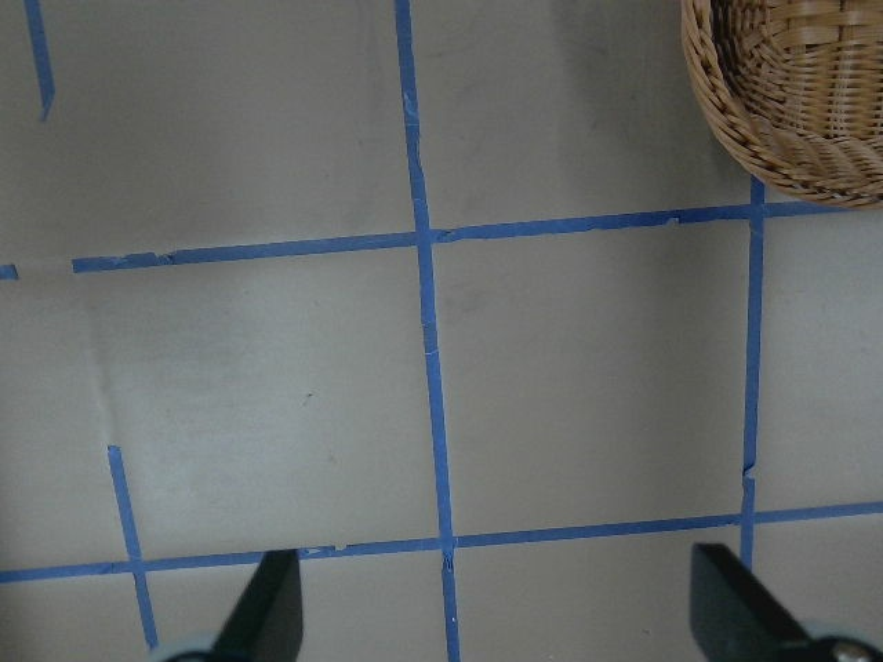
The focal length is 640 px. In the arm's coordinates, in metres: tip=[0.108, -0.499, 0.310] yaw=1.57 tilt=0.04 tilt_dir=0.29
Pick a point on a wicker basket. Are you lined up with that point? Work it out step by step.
Wicker basket: pixel (787, 72)
Going straight down, the gripper lands at: (457, 347)
Error right in the picture: about 0.221 m
Error up in the picture: about 0.183 m
Picture right, in the arm's axes = (cos(yaw), sin(yaw)) = (cos(1.57), sin(1.57)) = (0.001, 1.000)
Picture up, in the arm's axes = (-sin(yaw), cos(yaw)) = (-1.000, 0.001)
Move = error right * picture right + error up * picture up = 0.221 * (0.001, 1.000) + 0.183 * (-1.000, 0.001) = (-0.183, 0.221) m
New position = tip + move = (0.108, -0.499) + (-0.183, 0.221) = (-0.075, -0.278) m
Length of the move = sqrt((-0.183)^2 + 0.221^2) = 0.287 m
Lined up (within 0.02 m)? 0.287 >= 0.02, so no
